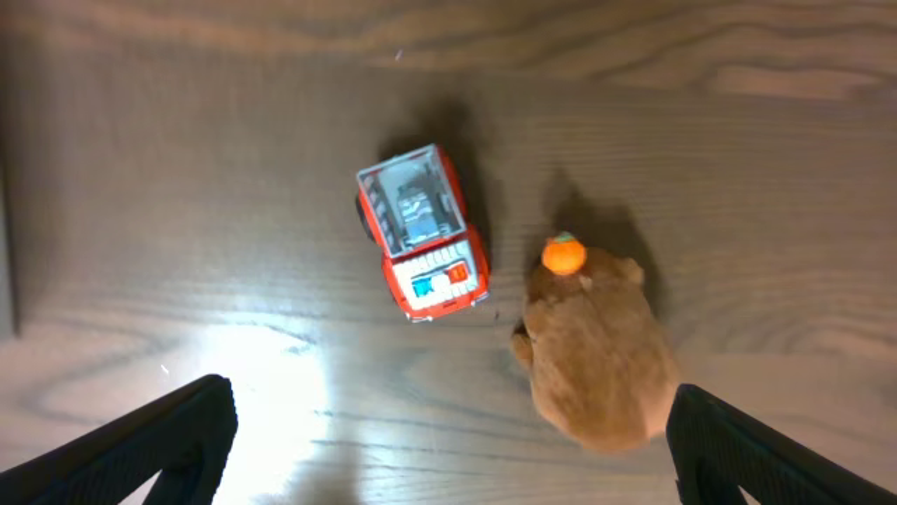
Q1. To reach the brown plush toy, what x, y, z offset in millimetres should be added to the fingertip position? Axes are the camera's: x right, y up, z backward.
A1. (76, -14, -140)

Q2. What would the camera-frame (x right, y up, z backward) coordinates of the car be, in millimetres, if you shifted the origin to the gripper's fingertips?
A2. (-16, 58, -122)

